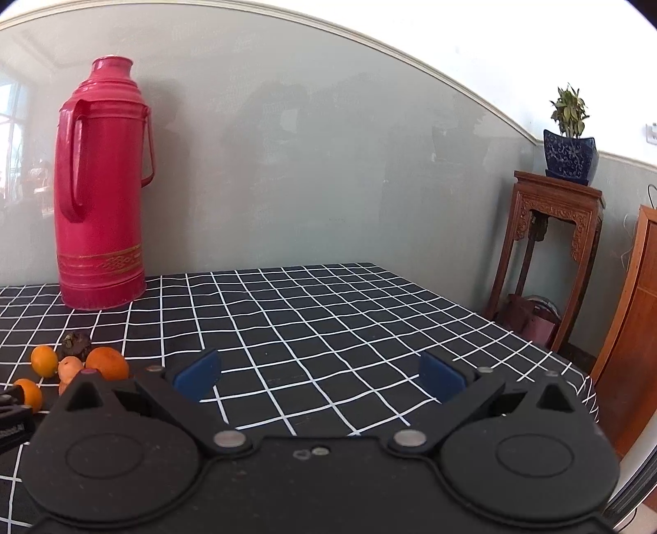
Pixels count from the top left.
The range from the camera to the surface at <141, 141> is 34.3 cm.
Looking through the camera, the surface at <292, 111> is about 53.7 cm away.
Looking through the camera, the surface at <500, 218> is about 100.0 cm away.
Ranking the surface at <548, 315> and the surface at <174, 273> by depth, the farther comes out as the surface at <548, 315>.
